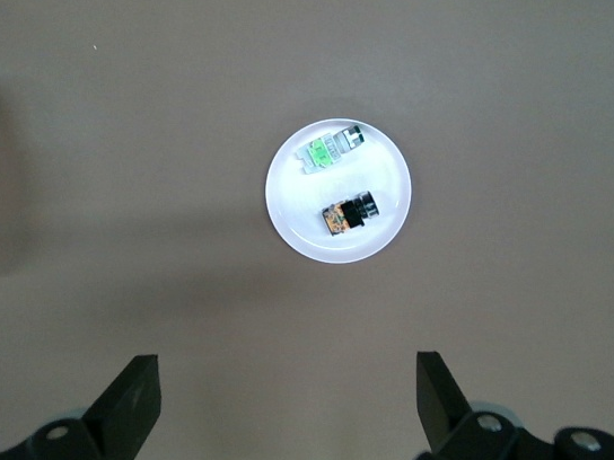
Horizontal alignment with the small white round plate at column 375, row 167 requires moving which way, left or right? Right.
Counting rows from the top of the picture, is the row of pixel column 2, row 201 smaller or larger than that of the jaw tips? Smaller.
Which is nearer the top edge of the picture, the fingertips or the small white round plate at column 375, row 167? The small white round plate at column 375, row 167.
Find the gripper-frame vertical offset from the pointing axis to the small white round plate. Up by 5.8 cm.
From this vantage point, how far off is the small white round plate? 56.4 cm.
